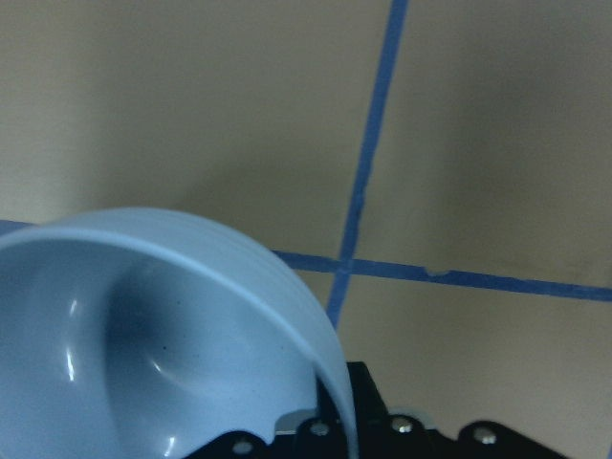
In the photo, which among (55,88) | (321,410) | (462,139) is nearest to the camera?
(321,410)

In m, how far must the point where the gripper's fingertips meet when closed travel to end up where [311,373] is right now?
0.013

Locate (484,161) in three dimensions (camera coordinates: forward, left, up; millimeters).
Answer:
(274, -109, 43)

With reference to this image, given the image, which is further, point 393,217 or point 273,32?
point 393,217

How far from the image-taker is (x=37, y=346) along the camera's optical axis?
5.77 inches

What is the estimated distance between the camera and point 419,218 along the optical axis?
27.4 centimetres

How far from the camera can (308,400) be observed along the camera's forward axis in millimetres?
165

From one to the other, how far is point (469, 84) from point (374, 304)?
145 mm

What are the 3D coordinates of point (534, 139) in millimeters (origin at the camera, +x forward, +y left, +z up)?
(277, -141, 58)

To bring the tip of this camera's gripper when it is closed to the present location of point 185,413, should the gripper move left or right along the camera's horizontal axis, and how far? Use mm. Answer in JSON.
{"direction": "left", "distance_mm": 61}

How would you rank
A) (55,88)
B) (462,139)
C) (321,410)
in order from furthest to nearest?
(462,139) → (55,88) → (321,410)

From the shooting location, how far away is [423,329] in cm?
28.8

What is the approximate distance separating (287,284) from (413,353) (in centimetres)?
16.8

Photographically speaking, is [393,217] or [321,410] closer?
[321,410]

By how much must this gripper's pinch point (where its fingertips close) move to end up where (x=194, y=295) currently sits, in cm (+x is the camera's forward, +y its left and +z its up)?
(1.2, 5.7, 3.3)

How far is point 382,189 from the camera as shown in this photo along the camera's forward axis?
0.876 ft

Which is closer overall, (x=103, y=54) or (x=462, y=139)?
(x=103, y=54)

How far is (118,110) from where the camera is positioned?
23.7cm

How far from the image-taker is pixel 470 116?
0.268m

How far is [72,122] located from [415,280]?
21.7cm

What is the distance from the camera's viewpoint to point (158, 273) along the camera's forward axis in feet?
0.552

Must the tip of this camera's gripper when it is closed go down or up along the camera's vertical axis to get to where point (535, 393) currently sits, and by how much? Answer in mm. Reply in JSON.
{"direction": "down", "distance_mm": 57}

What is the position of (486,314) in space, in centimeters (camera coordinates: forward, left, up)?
(29.4, -11.8, -5.5)

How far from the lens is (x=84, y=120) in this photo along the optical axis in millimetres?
236

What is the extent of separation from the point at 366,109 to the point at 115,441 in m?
0.205

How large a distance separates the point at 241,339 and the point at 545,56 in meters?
0.245

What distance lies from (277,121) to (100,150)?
0.097 metres
